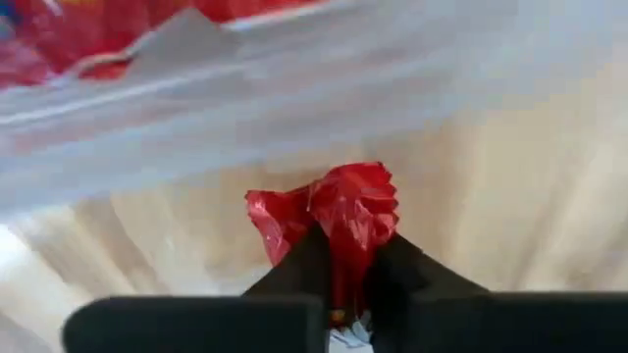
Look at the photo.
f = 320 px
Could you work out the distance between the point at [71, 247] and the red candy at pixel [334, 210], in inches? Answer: 5.4in
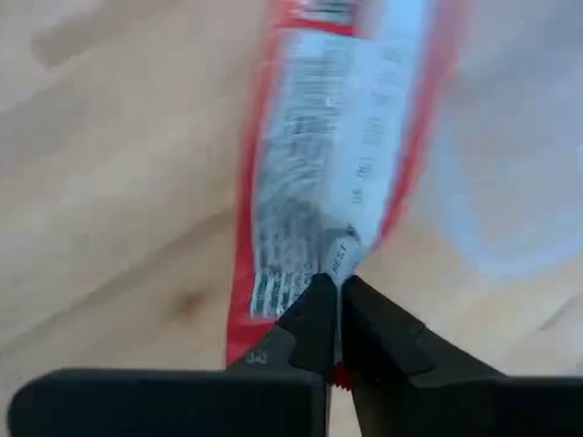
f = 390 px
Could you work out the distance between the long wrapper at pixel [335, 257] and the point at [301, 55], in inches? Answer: 3.1in
